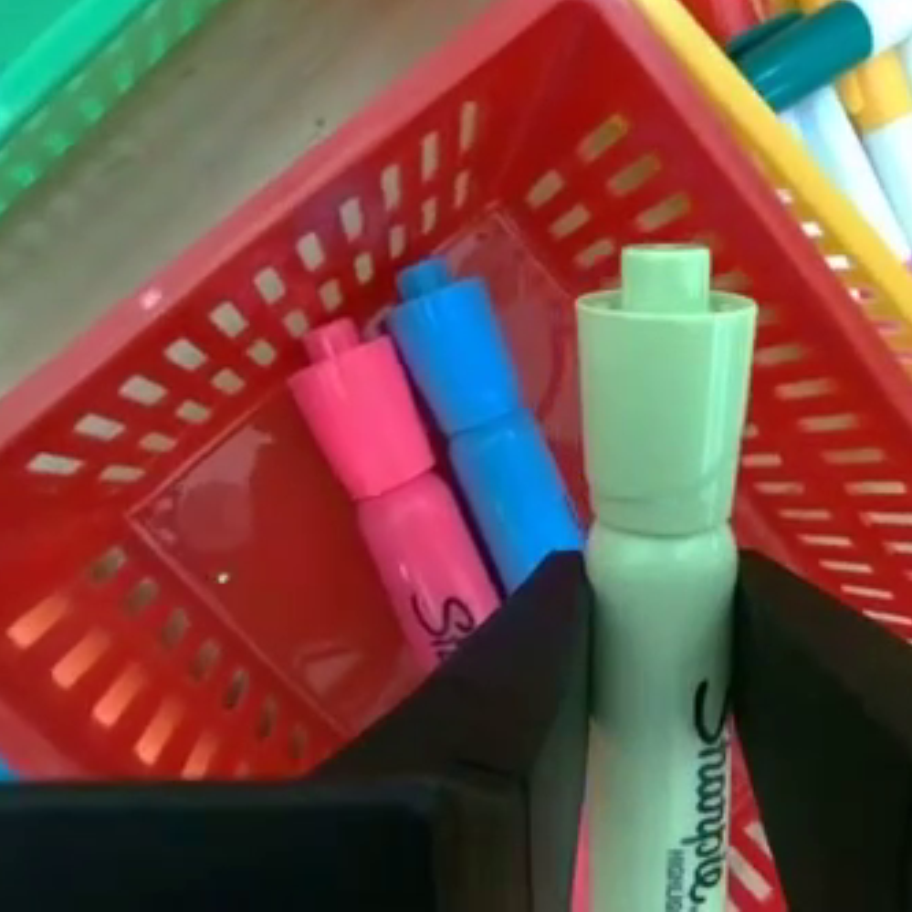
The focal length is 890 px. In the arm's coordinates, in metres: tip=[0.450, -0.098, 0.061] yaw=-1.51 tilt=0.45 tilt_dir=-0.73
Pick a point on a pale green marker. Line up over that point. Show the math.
Pale green marker: at (658, 557)
Spot straight below the gripper: (539, 530)
Offset right in the image ≈ -0.009 m, ignoring height (the point only appears right of the landing spot because of the viewpoint)
Offset up in the image ≈ 0.008 m, ignoring height (the point only appears below the landing spot because of the viewpoint)
Image right, in the arm's axes = (cos(yaw), sin(yaw)) = (cos(-1.51), sin(-1.51)) = (0.061, -0.998)
Image up, in the arm's axes = (-sin(yaw), cos(yaw)) = (0.998, 0.061)
Move = offset right × image right + offset up × image up = -0.009 × (0.061, -0.998) + 0.008 × (0.998, 0.061) = (0.007, 0.009) m
New position = tip + move = (0.450, -0.098) + (0.007, 0.009) = (0.457, -0.089) m
Distance to move = √(0.007² + 0.009²) = 0.011 m
Lined up to begin with (within 0.02 m)? 0.011 < 0.02, so yes
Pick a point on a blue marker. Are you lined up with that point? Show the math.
Blue marker: at (477, 434)
Spot straight below the gripper: (539, 530)
Offset right in the image ≈ -0.010 m
Offset up in the image ≈ 0.017 m
Image right, in the arm's axes = (cos(yaw), sin(yaw)) = (cos(-1.51), sin(-1.51)) = (0.061, -0.998)
Image up, in the arm's axes = (-sin(yaw), cos(yaw)) = (0.998, 0.061)
Move = offset right × image right + offset up × image up = -0.010 × (0.061, -0.998) + 0.017 × (0.998, 0.061) = (0.016, 0.011) m
New position = tip + move = (0.450, -0.098) + (0.016, 0.011) = (0.466, -0.087) m
Distance to move = √(0.016² + 0.011²) = 0.019 m
Lined up (within 0.02 m)? 0.019 < 0.02, so yes
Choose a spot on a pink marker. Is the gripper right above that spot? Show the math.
Pink marker: at (371, 461)
Spot straight below the gripper: (539, 530)
Offset right in the image ≈ -0.027 m
Offset up in the image ≈ 0.012 m
Image right, in the arm's axes = (cos(yaw), sin(yaw)) = (cos(-1.51), sin(-1.51)) = (0.061, -0.998)
Image up, in the arm's axes = (-sin(yaw), cos(yaw)) = (0.998, 0.061)
Move = offset right × image right + offset up × image up = -0.027 × (0.061, -0.998) + 0.012 × (0.998, 0.061) = (0.010, 0.028) m
New position = tip + move = (0.450, -0.098) + (0.010, 0.028) = (0.460, -0.070) m
Distance to move = √(0.010² + 0.028²) = 0.030 m
Lined up (within 0.02 m)? 0.030 ≥ 0.02, so no
